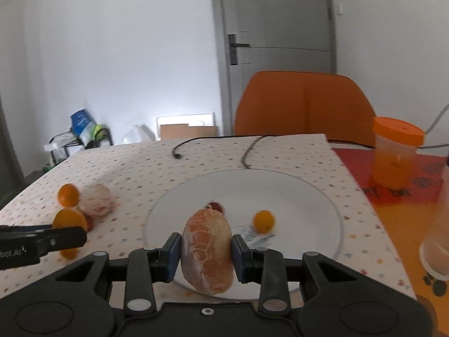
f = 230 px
**Question:** Suppose this photo were printed on window glass so it reads correctly from indoors. Seen from outdoors, is the orange-lidded jar @ (398, 139) to the left or right of the small orange fruit @ (263, 221)?
**Answer:** left

**Question:** If the arm on the image's right takes whichever of the two is further right, which does it take, the orange-lidded jar @ (398, 139) or the small orange fruit @ (263, 221)?
**Answer:** the orange-lidded jar

